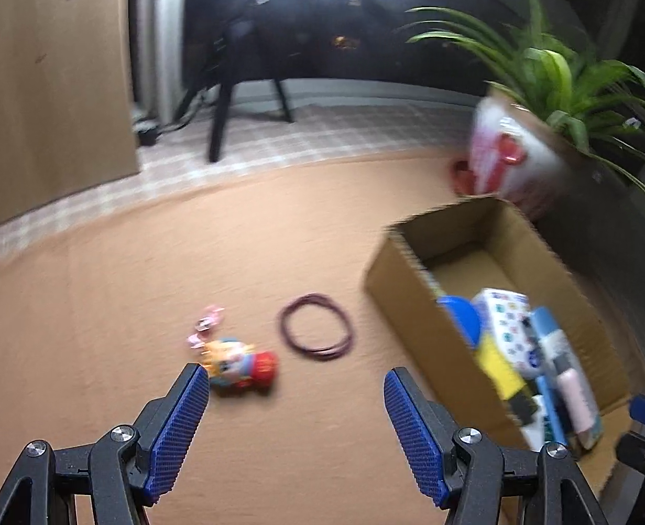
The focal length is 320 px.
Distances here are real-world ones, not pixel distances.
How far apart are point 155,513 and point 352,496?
120 millimetres

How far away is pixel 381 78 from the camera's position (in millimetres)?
555

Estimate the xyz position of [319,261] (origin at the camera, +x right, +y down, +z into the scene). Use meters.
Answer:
(-0.002, 0.000, 0.266)

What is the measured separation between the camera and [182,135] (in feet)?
1.156

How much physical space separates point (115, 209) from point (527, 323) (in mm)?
380

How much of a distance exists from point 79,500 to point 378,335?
0.791ft

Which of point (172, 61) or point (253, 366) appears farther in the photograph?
point (172, 61)

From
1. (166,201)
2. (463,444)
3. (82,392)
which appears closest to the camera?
(463,444)

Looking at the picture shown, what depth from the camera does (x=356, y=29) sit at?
0.448m

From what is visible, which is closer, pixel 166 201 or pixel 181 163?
pixel 166 201

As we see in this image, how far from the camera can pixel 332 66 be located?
1.596ft

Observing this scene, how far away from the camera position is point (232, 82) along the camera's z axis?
29.2 centimetres

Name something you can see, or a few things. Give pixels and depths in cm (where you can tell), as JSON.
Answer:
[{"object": "potted plant", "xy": [512, 167], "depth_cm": 29.4}, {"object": "dark rubber band", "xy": [316, 327]}, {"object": "cardboard box", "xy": [405, 287], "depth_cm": 20.8}]

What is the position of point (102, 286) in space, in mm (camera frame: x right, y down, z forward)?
(-169, 16, 206)

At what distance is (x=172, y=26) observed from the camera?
0.898 feet

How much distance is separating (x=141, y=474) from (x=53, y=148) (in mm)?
319

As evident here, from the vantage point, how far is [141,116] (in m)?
0.350

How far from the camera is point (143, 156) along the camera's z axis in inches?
12.42
